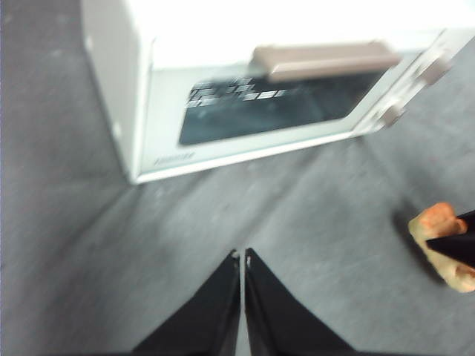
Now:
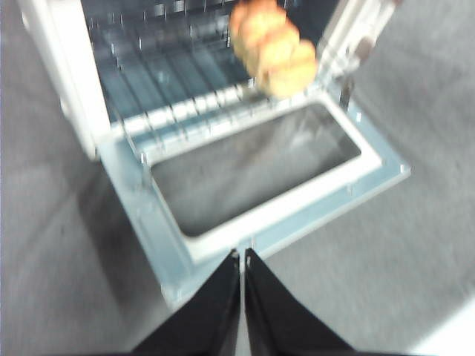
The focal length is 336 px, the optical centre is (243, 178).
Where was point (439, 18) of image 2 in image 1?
[452, 96]
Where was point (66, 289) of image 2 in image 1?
[87, 305]
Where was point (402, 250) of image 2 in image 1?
[408, 311]
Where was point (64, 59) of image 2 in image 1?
[145, 93]
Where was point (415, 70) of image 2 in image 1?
[429, 140]
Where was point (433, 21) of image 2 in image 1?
[446, 98]
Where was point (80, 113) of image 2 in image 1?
[138, 139]
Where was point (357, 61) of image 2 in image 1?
[380, 125]
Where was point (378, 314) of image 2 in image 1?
out of view
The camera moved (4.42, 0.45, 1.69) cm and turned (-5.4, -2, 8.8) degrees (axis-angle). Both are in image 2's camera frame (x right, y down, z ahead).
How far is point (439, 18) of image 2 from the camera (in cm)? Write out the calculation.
Same point in image 1: (452, 96)
Lens distortion: small
Without the rotation = (452, 96) rotated by (5.4, 2, -8.8) degrees = (457, 25)
Parallax in x = 457 - 439 = 18 px
Pixels from centre = 457 - 243 = 214 px
Depth = (focal length × move right - pixels from centre × move ahead) / parallax = (336 × 4.42 - 214 × 1.69) / 18 = (1485.12 - 361.66) / 18 = 1123.46 / 18 = 62.4 cm
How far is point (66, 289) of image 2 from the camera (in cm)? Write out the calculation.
Same point in image 1: (87, 305)
Lens distortion: small
Without the rotation = (87, 305) rotated by (5.4, 2, -8.8) degrees = (124, 289)
Parallax in x = 124 - 66 = 58 px
Pixels from centre = 124 - 243 = -119 px
Depth = (focal length × move right - pixels from centre × move ahead) / parallax = (336 × 4.42 - (-119) × 1.69) / 58 = (1485.12 - (-201.11)) / 58 = 1686.23 / 58 = 29.1 cm
